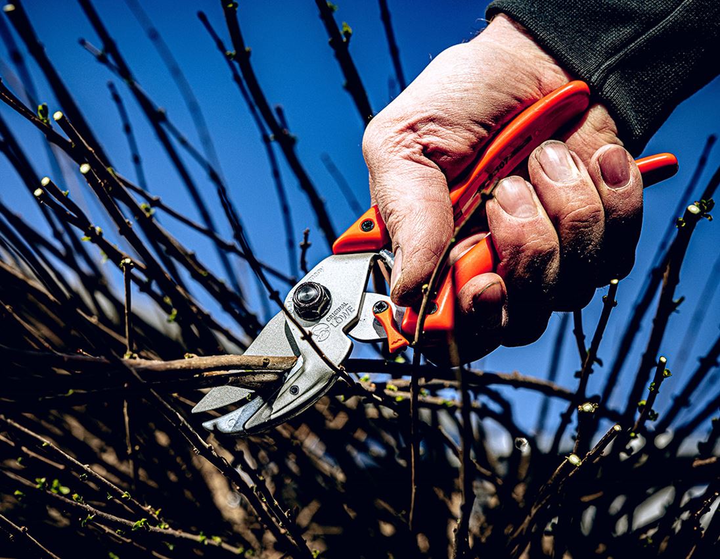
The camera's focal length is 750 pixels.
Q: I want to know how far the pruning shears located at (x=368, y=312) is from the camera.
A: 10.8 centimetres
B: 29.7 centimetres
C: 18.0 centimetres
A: B
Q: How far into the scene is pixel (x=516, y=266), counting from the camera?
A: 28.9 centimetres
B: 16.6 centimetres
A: A
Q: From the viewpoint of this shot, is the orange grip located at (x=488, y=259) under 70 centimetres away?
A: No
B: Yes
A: B
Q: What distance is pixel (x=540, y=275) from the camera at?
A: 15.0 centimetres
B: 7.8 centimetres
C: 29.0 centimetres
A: C
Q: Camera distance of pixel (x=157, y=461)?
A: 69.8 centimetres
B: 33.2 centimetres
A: B
